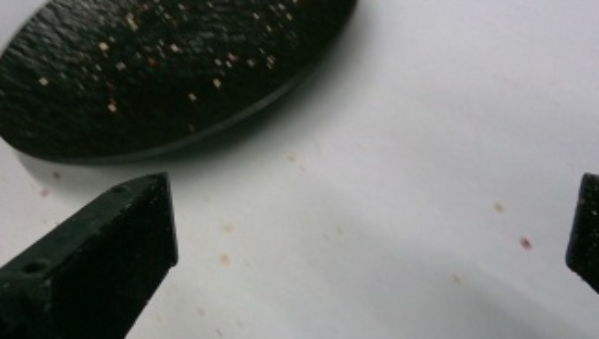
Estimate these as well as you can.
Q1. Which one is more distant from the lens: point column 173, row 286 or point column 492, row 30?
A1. point column 492, row 30

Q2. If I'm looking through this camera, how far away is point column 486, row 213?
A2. 14.0 cm

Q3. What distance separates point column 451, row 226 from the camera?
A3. 14.1 cm

